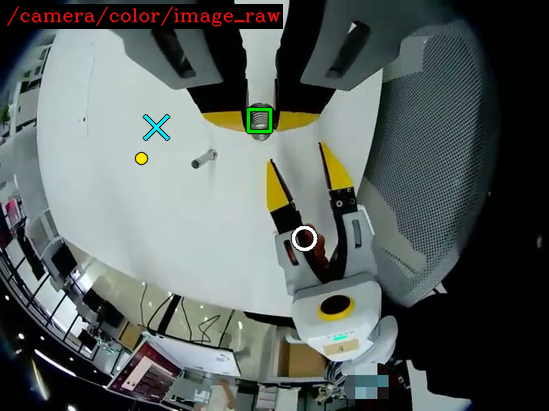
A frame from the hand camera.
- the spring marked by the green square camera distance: 10.3 centimeters.
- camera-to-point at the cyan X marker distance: 23.2 centimeters.
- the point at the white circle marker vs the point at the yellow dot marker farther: The point at the yellow dot marker.
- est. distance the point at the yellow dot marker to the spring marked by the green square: 27.2 centimeters.
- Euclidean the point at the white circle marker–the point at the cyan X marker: 27.4 centimeters.
